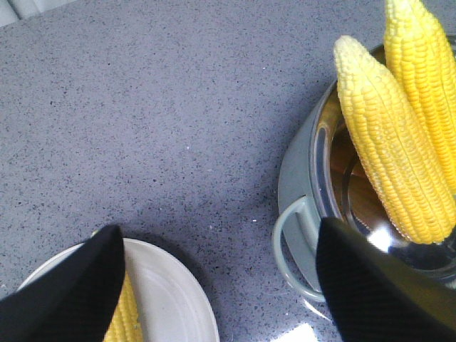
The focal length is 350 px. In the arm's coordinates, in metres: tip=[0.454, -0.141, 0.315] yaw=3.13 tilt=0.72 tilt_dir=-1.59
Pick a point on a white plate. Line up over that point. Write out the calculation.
White plate: at (174, 309)
Spot straight below the gripper: (213, 268)
Gap right in the image ≈ -0.036 m
Gap up in the image ≈ -0.036 m
Image right, in the arm's axes = (cos(yaw), sin(yaw)) = (cos(3.13), sin(3.13)) = (-1.000, 0.012)
Image up, in the arm's axes = (-sin(yaw), cos(yaw)) = (-0.012, -1.000)
Move = gap right · image right + gap up · image up = -0.036 · (-1.000, 0.012) + (-0.036) · (-0.012, -1.000) = (0.036, 0.036) m
New position = tip + move = (0.454, -0.141) + (0.036, 0.036) = (0.490, -0.105) m
Distance to move = √(0.036² + 0.036²) = 0.051 m
Lined up to begin with (within 0.02 m)? 0.051 ≥ 0.02, so no
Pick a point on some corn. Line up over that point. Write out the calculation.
Corn: at (397, 157)
Spot straight below the gripper: (213, 268)
Gap right in the image ≈ 0.131 m
Gap up in the image ≈ 0.075 m
Image right, in the arm's axes = (cos(yaw), sin(yaw)) = (cos(3.13), sin(3.13)) = (-1.000, 0.012)
Image up, in the arm's axes = (-sin(yaw), cos(yaw)) = (-0.012, -1.000)
Move = gap right · image right + gap up · image up = 0.131 · (-1.000, 0.012) + 0.075 · (-0.012, -1.000) = (-0.132, -0.073) m
New position = tip + move = (0.454, -0.141) + (-0.132, -0.073) = (0.322, -0.214) m
Distance to move = √((-0.132)² + (-0.073)²) = 0.151 m
Lined up to begin with (within 0.02 m)? 0.151 ≥ 0.02, so no
